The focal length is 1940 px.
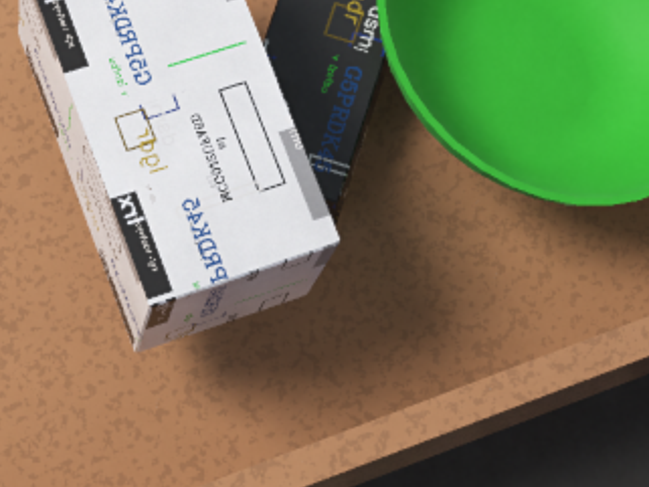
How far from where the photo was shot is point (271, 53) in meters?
0.714

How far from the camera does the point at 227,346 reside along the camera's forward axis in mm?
729

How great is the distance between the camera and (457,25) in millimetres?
735

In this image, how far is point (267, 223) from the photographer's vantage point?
24.70 inches

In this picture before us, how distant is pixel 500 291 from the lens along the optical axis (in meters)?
0.735
